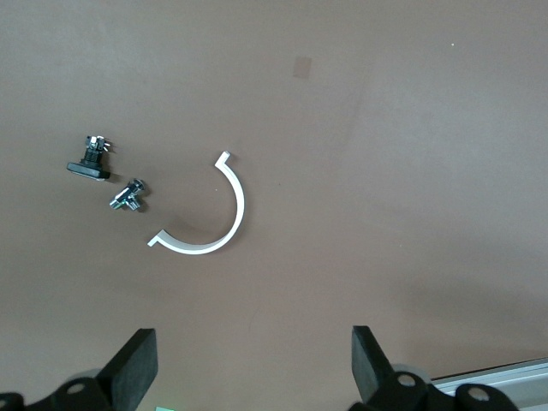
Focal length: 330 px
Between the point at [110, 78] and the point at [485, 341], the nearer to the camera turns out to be the point at [110, 78].
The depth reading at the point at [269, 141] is 50.4 centimetres.
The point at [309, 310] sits 56.3 centimetres from the camera.
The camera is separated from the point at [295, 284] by 55.3 centimetres.
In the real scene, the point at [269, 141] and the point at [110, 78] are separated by 25.4 centimetres, point to point.
